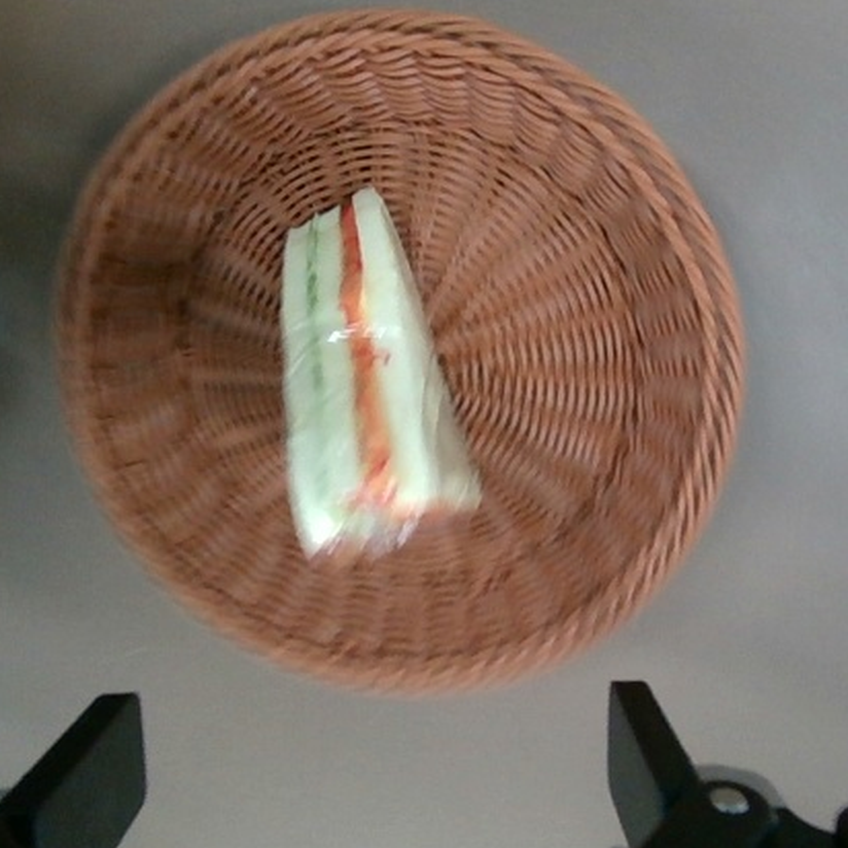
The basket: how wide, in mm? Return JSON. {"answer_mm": 285}
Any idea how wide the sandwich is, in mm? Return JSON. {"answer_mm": 57}
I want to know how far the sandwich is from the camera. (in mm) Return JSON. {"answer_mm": 287}
